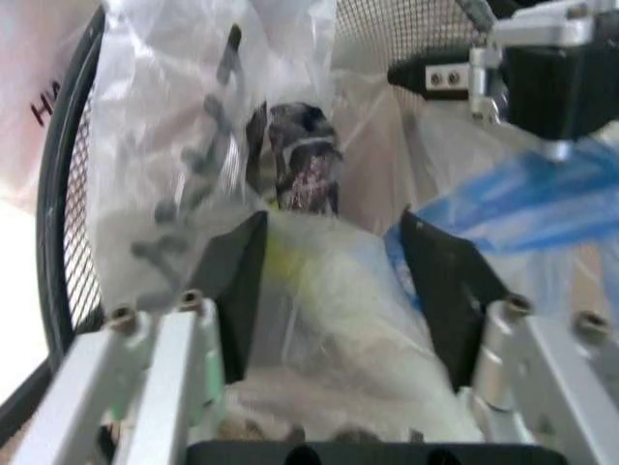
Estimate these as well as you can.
**Question:** What distance separates the surface at (517, 58) from the camera (cm)?
**Answer:** ~12.9 centimeters

**Question:** What is the depth value of the surface at (48, 45) (cm)?
**Answer:** ~23.4 centimeters

**Question:** For the surface at (66, 28) and the surface at (576, 102), how much farther from the camera is the first (cm)?
**Answer:** ~12.7 centimeters

